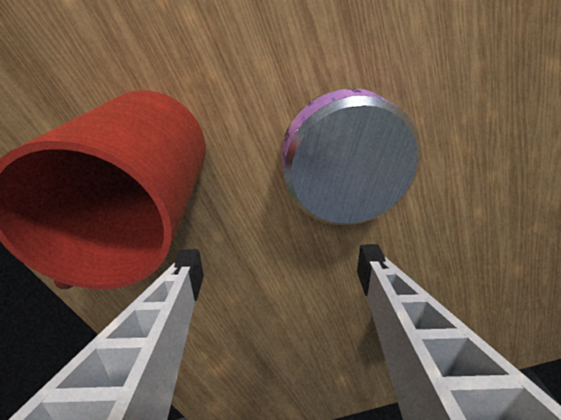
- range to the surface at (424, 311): 11 centimetres
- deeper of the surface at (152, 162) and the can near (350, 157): the can near (350, 157)
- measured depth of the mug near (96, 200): 19 centimetres
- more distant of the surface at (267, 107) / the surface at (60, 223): the surface at (267, 107)
